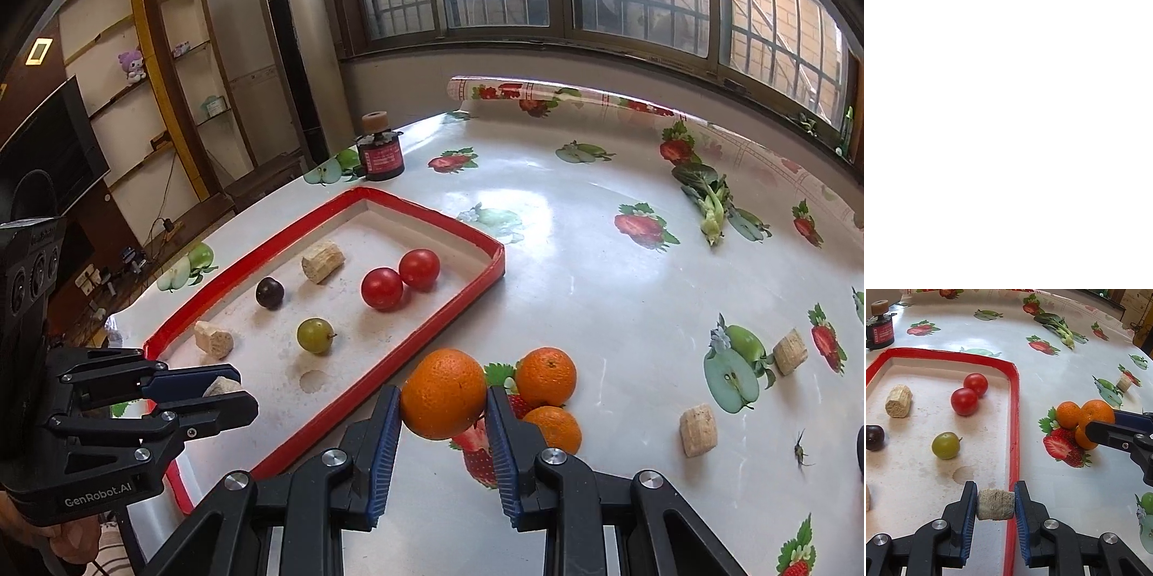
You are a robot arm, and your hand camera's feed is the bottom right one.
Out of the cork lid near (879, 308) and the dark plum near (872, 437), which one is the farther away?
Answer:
That would be the cork lid.
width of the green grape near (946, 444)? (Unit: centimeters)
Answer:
It's about 2.7cm across.
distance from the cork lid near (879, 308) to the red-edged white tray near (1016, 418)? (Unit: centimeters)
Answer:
That's roughly 30.6cm.
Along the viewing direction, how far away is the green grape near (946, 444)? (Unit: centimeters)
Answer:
The green grape near (946, 444) sits about 18.0cm away.
